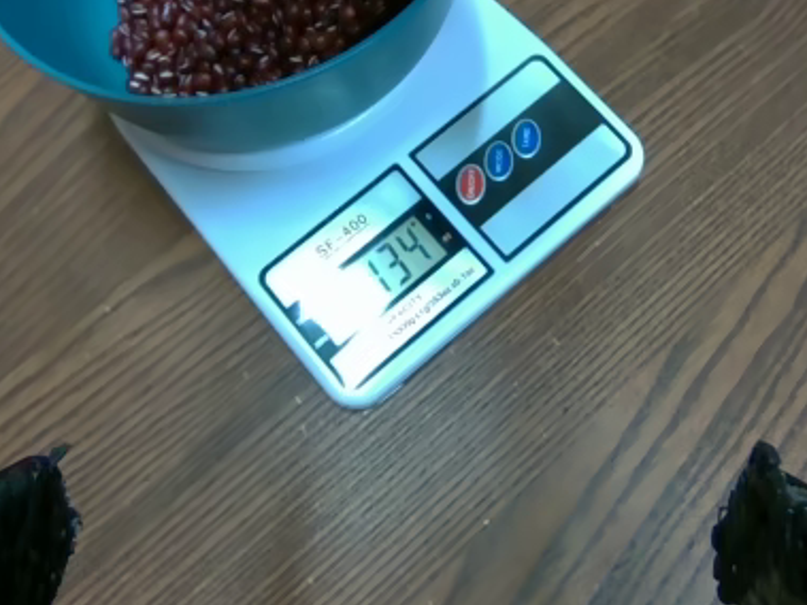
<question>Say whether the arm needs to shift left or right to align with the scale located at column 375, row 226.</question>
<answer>Left.</answer>
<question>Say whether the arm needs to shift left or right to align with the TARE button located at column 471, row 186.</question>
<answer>Right.</answer>
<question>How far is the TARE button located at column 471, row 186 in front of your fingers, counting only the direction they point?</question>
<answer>17.5 cm.</answer>
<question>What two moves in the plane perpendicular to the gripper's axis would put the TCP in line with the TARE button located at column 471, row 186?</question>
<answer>2.4 cm right, then 2.0 cm down.</answer>
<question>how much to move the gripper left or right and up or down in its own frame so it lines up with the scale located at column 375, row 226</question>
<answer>1.2 cm left, then 3.2 cm down.</answer>
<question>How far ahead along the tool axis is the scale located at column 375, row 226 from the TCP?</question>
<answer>16.4 cm.</answer>
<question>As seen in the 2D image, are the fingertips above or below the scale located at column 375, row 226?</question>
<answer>Below.</answer>
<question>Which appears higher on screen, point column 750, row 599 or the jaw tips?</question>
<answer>The jaw tips.</answer>
